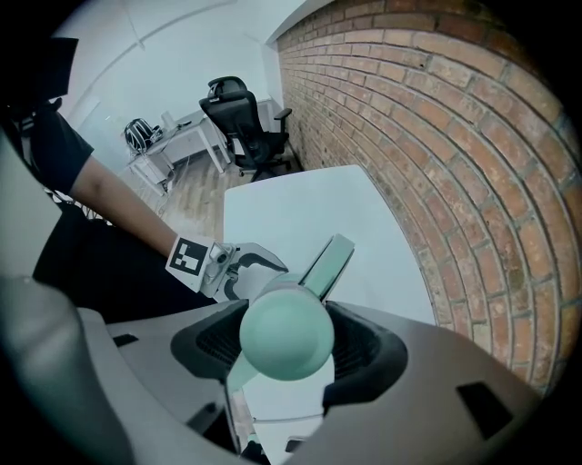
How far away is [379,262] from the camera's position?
1.200ft

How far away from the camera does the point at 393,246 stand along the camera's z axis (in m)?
0.380

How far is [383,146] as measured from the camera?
0.377 meters

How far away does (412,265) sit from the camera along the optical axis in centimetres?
34.5

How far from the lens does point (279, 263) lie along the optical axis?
25.7cm

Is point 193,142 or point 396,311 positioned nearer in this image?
point 396,311

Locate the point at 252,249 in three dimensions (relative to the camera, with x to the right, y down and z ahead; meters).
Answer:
(-0.066, 0.027, 0.253)

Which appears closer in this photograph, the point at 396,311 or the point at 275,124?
the point at 396,311

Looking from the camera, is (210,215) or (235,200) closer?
(235,200)

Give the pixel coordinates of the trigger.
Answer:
(327,262)

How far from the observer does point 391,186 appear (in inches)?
15.87

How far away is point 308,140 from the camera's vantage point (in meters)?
1.061

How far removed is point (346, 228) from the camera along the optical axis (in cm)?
42.2

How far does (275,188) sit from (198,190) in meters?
1.634

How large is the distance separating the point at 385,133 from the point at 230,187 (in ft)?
5.271

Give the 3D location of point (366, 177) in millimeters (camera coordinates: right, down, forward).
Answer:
(328, -240, 510)

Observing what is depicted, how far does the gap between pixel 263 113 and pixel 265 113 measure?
0.025 metres

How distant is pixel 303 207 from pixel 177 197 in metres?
2.016
